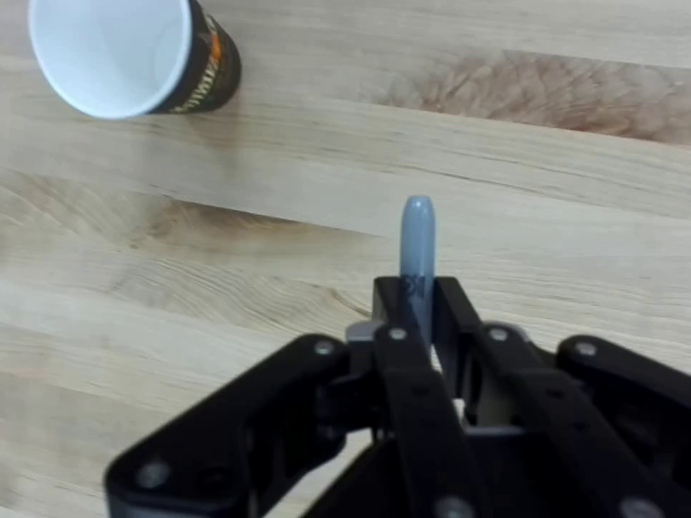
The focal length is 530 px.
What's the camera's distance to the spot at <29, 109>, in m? 0.390 meters.
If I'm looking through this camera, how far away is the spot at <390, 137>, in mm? 348 millimeters.
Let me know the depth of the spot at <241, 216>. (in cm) 37.4 centimeters.
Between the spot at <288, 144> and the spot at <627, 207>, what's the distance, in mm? 218 millimeters.
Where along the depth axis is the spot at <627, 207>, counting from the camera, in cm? 33.0 centimeters.
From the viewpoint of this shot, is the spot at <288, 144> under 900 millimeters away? Yes.
